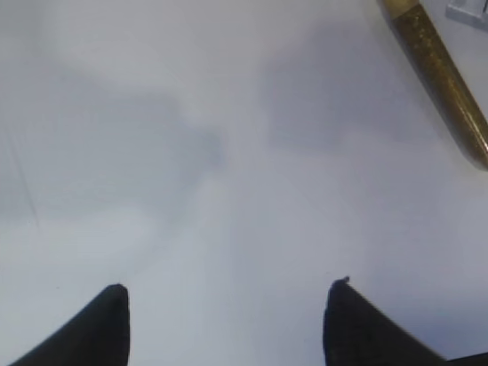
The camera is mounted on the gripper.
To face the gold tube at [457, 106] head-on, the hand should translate 11.6 cm right and 3.7 cm up.
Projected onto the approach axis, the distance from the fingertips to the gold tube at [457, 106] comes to 12.3 cm.
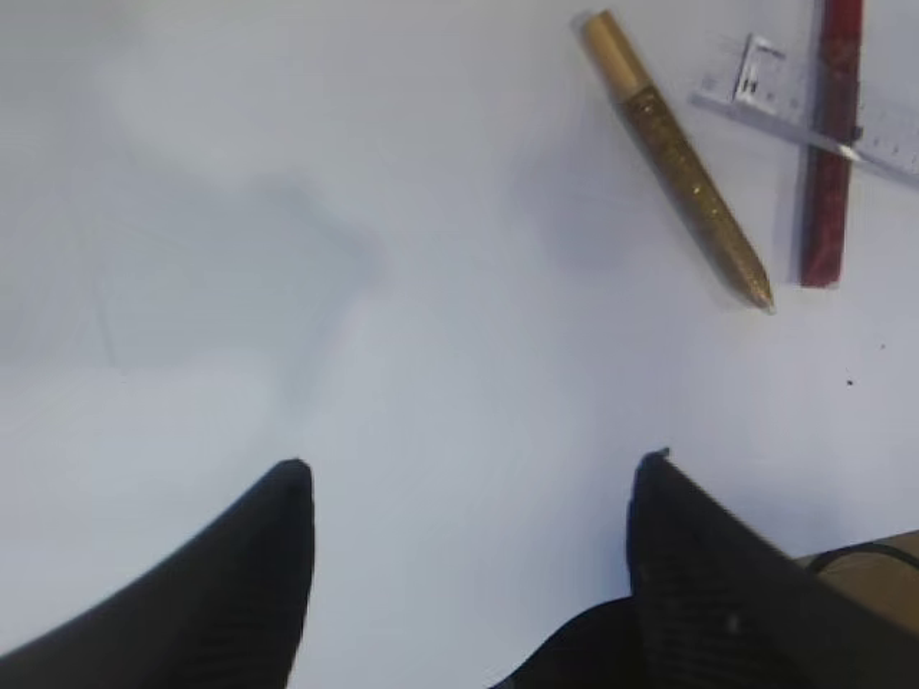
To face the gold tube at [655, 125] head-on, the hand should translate 6.9 cm right and 4.6 cm up.
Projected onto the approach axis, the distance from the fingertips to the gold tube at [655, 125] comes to 17.0 cm.
